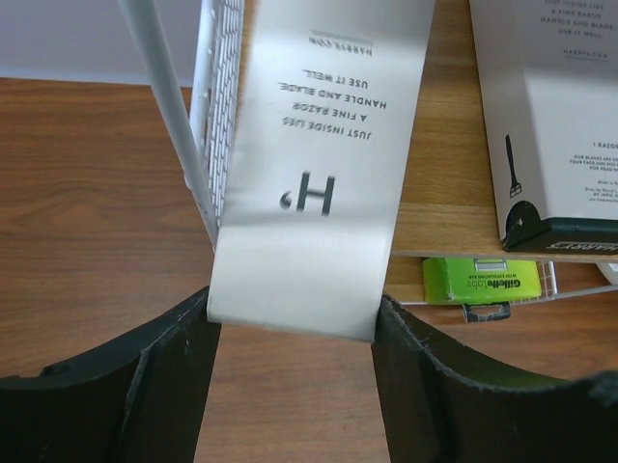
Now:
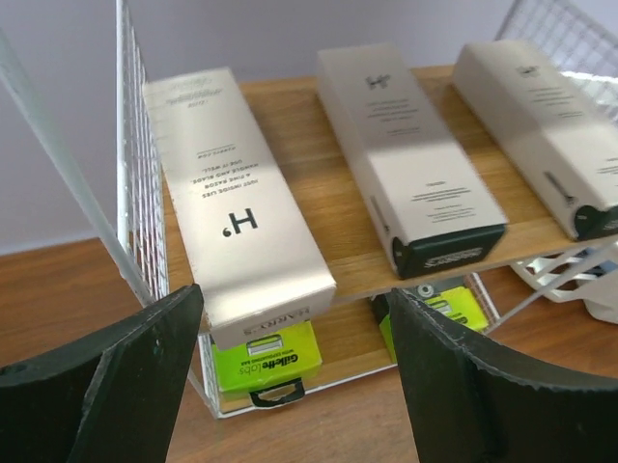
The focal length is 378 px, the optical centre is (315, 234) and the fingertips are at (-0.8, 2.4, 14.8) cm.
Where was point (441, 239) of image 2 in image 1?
[593, 225]
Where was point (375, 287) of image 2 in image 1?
[470, 251]
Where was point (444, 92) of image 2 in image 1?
out of view
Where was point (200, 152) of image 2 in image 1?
[317, 33]
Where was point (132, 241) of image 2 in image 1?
[206, 134]
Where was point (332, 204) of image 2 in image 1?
[446, 131]
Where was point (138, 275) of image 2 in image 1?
[206, 183]
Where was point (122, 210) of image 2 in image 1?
[200, 86]
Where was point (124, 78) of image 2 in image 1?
out of view
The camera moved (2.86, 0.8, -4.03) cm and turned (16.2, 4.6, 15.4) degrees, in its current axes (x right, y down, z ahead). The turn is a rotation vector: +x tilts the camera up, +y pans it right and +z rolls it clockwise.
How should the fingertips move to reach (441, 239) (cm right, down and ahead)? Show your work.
Match in image 1: (593, 225)
Lens distortion: small
Corrected for the turn = (593, 225) rotated by (-16.2, -4.6, -15.4) degrees = (553, 263)
Shift in x = 553 - 441 = 112 px
Pixels from centre = 553 - 315 = 238 px
Depth = (focal length * move right - pixels from centre * move ahead) / shift = (378 * 2.86 - 238 * (-4.03)) / 112 = (1081.08 - (-959.14)) / 112 = 2040.22 / 112 = 18.2 cm
Right of the camera = (x - centre x) * depth / focal length = (441 - 315) * 18.2 / 378 = 6.1 cm
Down from the camera = (y - centre y) * depth / focal length = (239 - 234) * 18.2 / 378 = 0.2 cm
Offset = (right, down, depth) - fingertips = (6.1, 0.2, 18.2) - (-0.8, 2.4, 14.8) = (6.9, -2.2, 3.4) cm
Between the fingers? no
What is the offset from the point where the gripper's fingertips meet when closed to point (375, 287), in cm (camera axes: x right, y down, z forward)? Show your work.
Match in image 1: (470, 251)
Lens distortion: small
Corrected for the turn = (470, 251) rotated by (-16.2, -4.6, -15.4) degrees = (454, 320)
Shift in x = 454 - 375 = 79 px
Pixels from centre = 454 - 315 = 139 px
Depth = (focal length * move right - pixels from centre * move ahead) / shift = (378 * 2.86 - 139 * (-4.03)) / 79 = (1081.08 - (-560.17)) / 79 = 1641.25 / 79 = 20.8 cm
Right of the camera = (x - centre x) * depth / focal length = (375 - 315) * 20.8 / 378 = 3.3 cm
Down from the camera = (y - centre y) * depth / focal length = (287 - 234) * 20.8 / 378 = 2.9 cm
Offset = (right, down, depth) - fingertips = (3.3, 2.9, 20.8) - (-0.8, 2.4, 14.8) = (4.1, 0.5, 6.0) cm
Between the fingers? no
